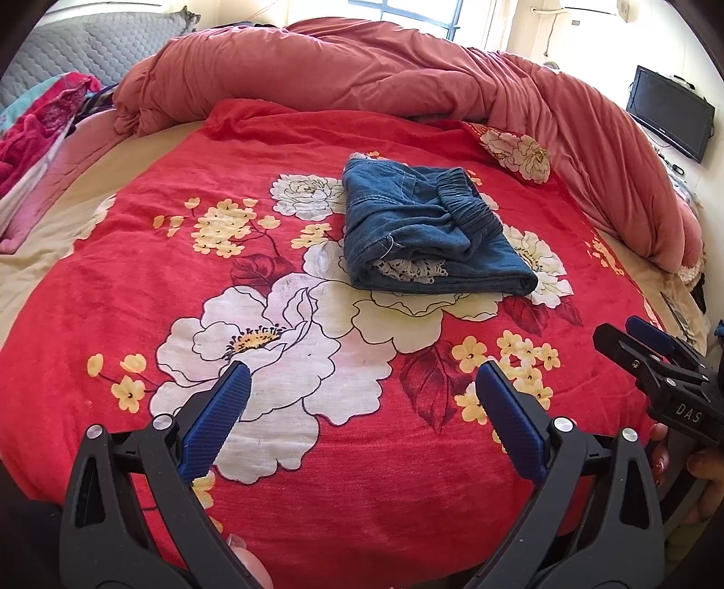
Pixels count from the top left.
How much distance lies between point (433,66) and point (483,510), point to point? Measure in inches. Reply in plain English. Answer: Approximately 29.7 inches.
Looking at this photo, what's the depth of point (230,120)? Measure in inches. Reply in plain English. Answer: About 16.2 inches.
Between point (597,311) and point (476,75), which is at greater depth? Reply in plain English. Answer: Point (476,75) is more distant.
In this image, which is closer: point (483,510) or point (225,306)? Reply in plain English. Answer: I'd say point (483,510).
Estimate how far from the lens point (560,115) is. Measure in inches. Reply in plain English. Answer: The depth is 17.6 inches.
Tell me the distance between the camera and point (433,66). Measure in inches. Reply in plain English. Answer: The depth is 19.1 inches.
how far away is point (230,120) from point (560,115)
Measure in inches. Reply in plain English. Answer: About 29.1 inches, straight-line.
